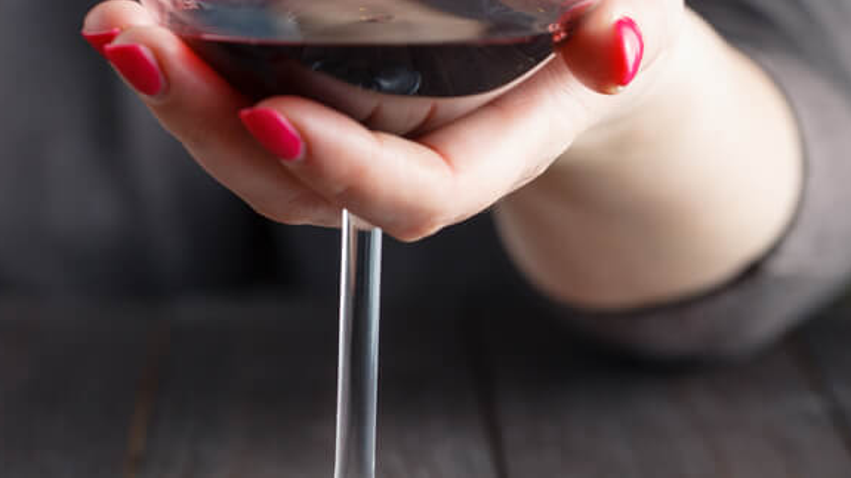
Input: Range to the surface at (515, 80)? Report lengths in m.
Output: About 0.553 m from the camera.
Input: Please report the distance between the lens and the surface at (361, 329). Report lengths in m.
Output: Its depth is about 0.543 m.
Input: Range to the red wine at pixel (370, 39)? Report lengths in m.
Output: The depth is 0.529 m.
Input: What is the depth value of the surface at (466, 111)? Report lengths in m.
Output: Looks like 0.548 m.
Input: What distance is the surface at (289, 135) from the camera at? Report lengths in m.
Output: It's about 0.517 m away.
